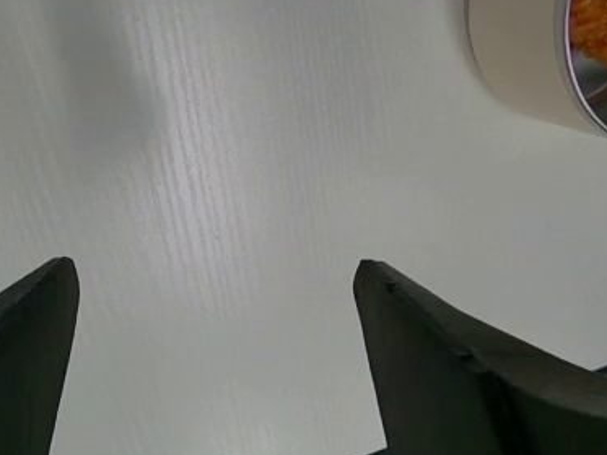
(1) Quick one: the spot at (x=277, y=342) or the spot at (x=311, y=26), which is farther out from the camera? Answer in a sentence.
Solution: When the spot at (x=311, y=26) and the spot at (x=277, y=342) are compared by camera distance, the farther is the spot at (x=277, y=342).
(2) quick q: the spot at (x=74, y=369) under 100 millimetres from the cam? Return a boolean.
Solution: false
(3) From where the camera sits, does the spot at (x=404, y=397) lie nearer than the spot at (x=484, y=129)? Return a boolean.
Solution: true
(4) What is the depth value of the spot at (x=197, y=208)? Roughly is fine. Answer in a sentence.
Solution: The spot at (x=197, y=208) is at a depth of 273 millimetres.
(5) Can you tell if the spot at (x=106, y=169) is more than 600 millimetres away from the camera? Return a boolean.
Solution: false
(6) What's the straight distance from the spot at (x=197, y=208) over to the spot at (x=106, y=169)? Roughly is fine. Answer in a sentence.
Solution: As the crow flies, the spot at (x=197, y=208) to the spot at (x=106, y=169) is 43 millimetres.
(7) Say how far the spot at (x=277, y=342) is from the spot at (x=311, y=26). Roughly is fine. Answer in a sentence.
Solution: As the crow flies, the spot at (x=277, y=342) to the spot at (x=311, y=26) is 148 millimetres.
